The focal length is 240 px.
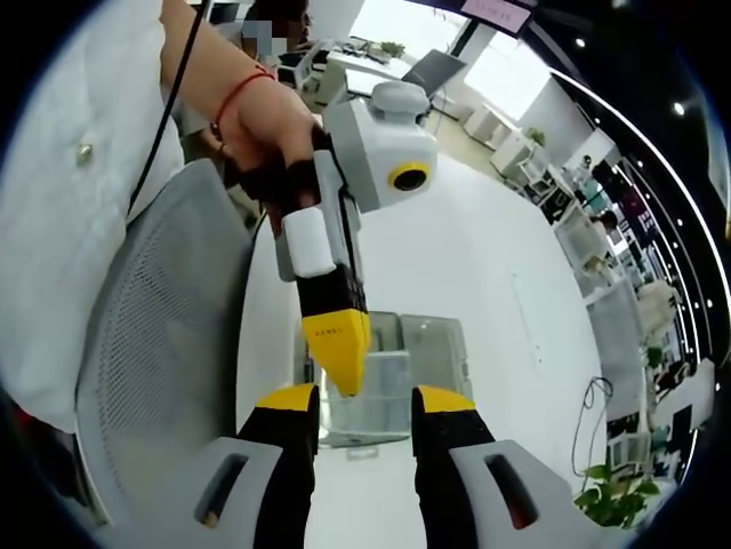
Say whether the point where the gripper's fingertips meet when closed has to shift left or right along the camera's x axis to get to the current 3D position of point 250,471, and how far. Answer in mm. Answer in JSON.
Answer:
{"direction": "left", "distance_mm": 36}

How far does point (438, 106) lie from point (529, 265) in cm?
466.2

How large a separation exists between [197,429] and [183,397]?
3.8 cm

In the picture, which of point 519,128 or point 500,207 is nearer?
point 500,207

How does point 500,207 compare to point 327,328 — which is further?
point 500,207

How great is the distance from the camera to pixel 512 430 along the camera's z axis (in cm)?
32.3

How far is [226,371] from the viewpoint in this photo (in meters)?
0.24

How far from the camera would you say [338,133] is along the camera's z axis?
117 mm

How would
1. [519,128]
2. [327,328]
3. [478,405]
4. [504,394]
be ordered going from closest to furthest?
[327,328] < [478,405] < [504,394] < [519,128]

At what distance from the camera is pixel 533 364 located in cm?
42.3

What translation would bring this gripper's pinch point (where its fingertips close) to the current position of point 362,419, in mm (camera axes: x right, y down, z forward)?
(-9, 109, 138)

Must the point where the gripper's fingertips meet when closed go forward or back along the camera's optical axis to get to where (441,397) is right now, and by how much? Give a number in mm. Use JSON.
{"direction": "back", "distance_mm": 35}

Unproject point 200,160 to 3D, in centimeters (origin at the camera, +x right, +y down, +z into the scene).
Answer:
(-17.9, -12.9, 19.2)

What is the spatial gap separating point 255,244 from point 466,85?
198.44 inches

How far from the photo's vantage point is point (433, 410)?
81mm

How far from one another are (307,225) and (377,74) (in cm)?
220.2

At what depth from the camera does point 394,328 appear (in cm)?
30.7

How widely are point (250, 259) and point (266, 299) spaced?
0.247 feet

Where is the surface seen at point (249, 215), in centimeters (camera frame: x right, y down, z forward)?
(-57.5, -31.7, 106.4)

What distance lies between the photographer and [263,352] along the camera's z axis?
26.3 centimetres

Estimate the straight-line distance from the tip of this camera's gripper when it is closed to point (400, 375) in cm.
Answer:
16.8

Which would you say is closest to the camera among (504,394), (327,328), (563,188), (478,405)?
(327,328)

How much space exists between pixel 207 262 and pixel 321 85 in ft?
9.71

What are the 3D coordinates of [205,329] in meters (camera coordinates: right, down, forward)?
(-0.187, 0.058, 0.232)

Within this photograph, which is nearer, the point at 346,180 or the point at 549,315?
the point at 346,180

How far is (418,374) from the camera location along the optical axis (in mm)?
295

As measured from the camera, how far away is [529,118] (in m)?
3.36
